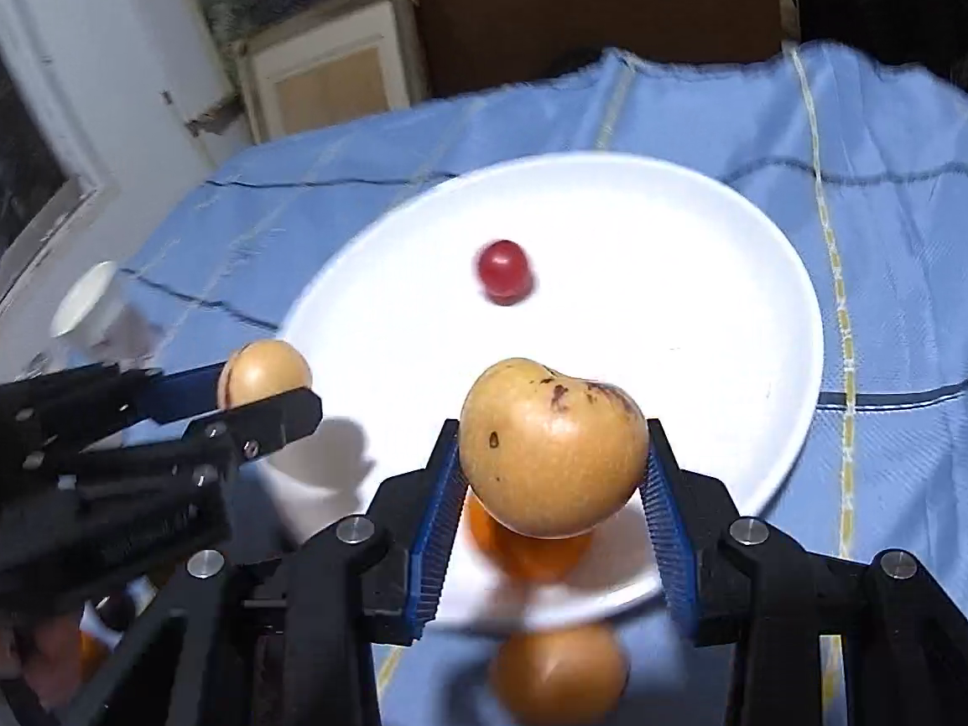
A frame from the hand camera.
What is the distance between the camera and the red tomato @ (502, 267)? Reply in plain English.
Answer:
Estimated at 258 millimetres.
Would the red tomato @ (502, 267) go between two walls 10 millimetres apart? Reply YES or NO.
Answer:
NO
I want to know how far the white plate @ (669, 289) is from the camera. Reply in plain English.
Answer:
Looks like 249 millimetres.
